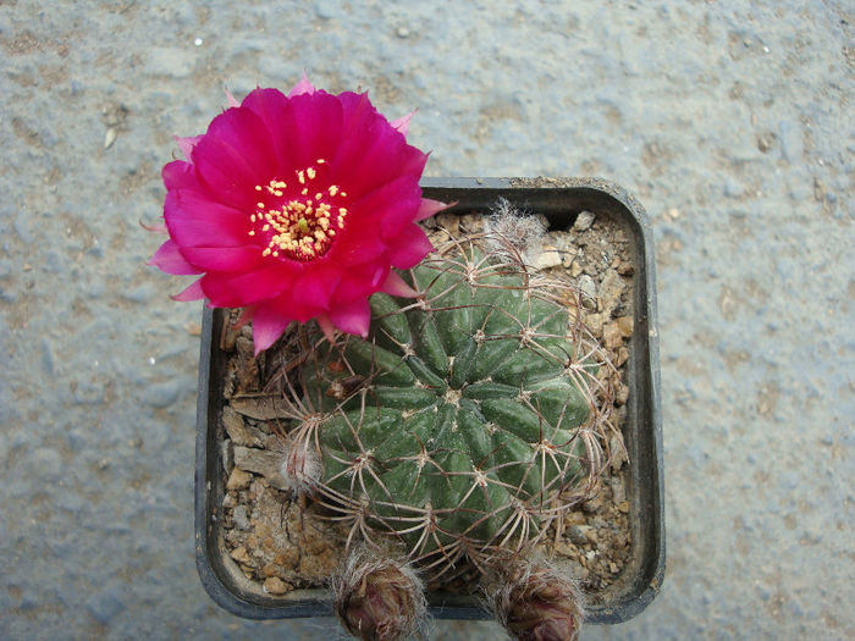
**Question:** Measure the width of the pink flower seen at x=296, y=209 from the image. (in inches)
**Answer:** 1.5 inches

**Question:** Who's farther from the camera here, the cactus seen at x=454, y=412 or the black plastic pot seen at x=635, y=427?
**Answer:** the black plastic pot

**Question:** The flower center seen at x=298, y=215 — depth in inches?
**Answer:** 6.9 inches

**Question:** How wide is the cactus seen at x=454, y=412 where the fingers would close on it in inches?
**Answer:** 1.9 inches

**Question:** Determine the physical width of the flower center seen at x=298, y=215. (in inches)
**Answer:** 0.6 inches

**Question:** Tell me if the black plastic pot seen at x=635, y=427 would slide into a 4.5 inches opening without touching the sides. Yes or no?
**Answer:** yes

